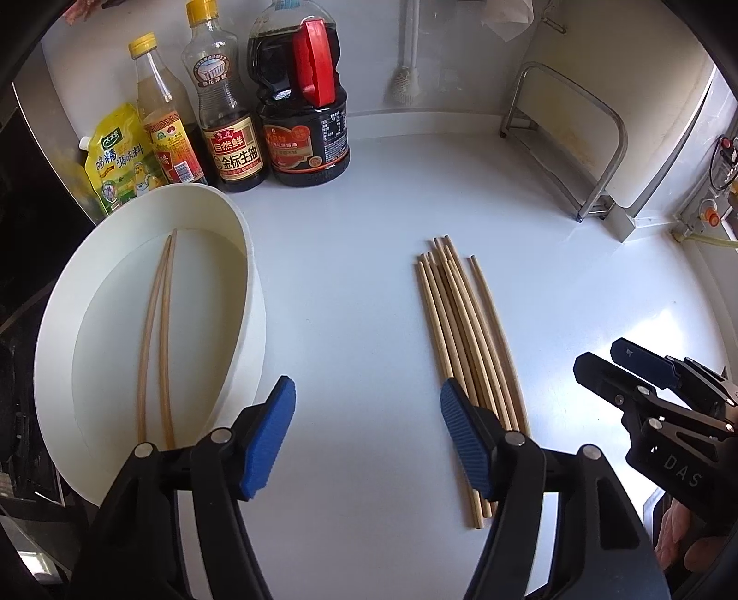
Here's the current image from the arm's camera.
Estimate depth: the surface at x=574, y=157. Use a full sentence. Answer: The distance between the lens and the surface at x=574, y=157 is 26.9 centimetres.
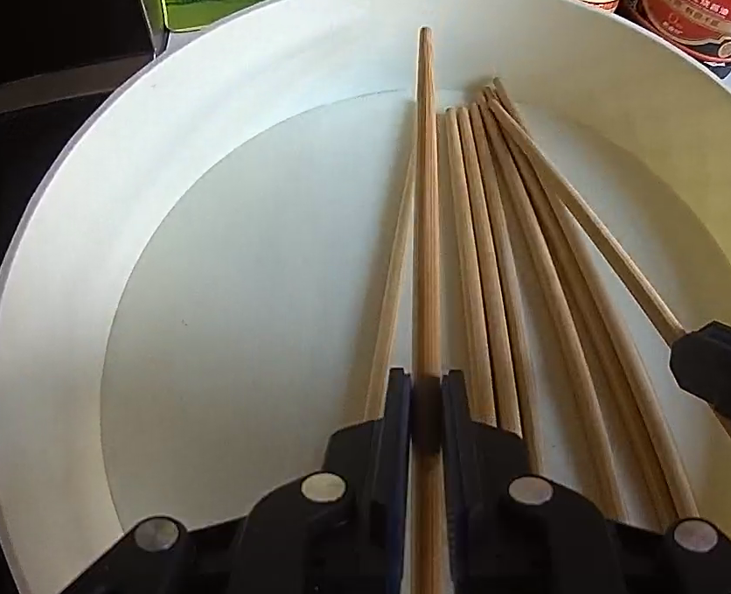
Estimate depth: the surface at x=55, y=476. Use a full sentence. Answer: The distance between the lens and the surface at x=55, y=476 is 13.2 centimetres.
